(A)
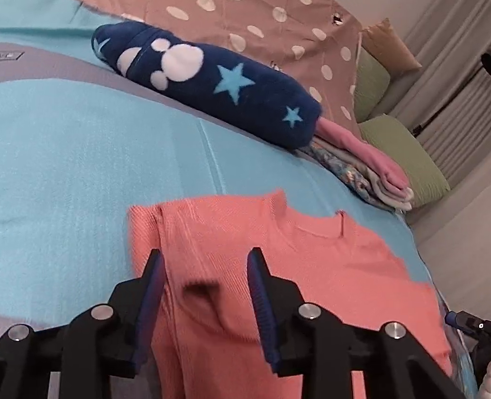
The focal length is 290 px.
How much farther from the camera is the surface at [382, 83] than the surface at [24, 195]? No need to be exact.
Approximately 125 cm.
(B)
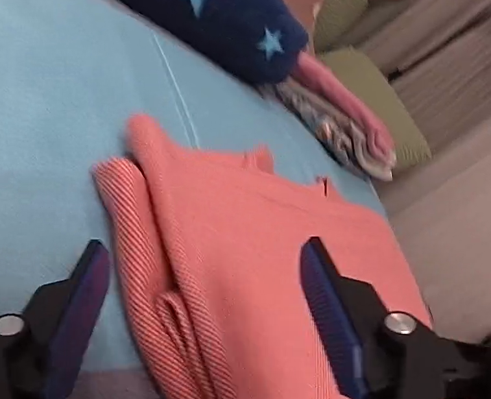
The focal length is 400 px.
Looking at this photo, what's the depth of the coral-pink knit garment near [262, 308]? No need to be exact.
Approximately 18 cm.
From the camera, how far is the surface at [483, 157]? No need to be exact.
Approximately 128 cm.
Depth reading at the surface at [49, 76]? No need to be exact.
Approximately 17 cm.
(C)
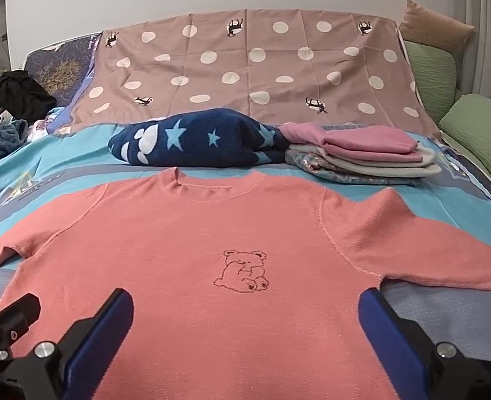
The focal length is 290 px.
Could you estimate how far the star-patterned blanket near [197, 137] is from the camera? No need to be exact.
Approximately 46 cm.
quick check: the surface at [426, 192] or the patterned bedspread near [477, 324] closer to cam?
The patterned bedspread near [477, 324].
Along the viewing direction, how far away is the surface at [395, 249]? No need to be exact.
Approximately 28 cm.
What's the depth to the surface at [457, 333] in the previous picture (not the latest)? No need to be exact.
Approximately 128 cm.
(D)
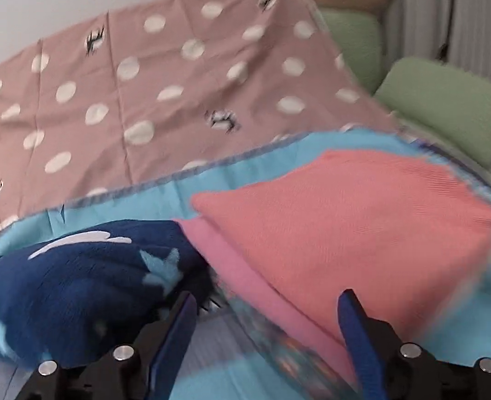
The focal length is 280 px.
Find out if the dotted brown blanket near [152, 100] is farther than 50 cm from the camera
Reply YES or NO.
YES.
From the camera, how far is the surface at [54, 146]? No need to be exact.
Approximately 57 cm.
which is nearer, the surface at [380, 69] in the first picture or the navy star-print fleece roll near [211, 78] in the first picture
The navy star-print fleece roll near [211, 78] in the first picture.
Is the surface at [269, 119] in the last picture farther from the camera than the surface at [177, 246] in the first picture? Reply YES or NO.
YES.
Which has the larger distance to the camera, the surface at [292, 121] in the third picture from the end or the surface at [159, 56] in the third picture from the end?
The surface at [292, 121] in the third picture from the end.
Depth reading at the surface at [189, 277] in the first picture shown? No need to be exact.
Approximately 16 cm.
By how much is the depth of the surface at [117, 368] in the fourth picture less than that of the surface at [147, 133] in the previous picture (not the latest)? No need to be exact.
48 cm.
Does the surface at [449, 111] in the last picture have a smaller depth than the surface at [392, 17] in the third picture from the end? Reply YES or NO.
YES.
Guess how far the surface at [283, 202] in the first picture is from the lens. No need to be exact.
Approximately 28 cm.
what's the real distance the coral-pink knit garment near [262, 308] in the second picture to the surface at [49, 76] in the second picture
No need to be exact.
Approximately 15 cm.
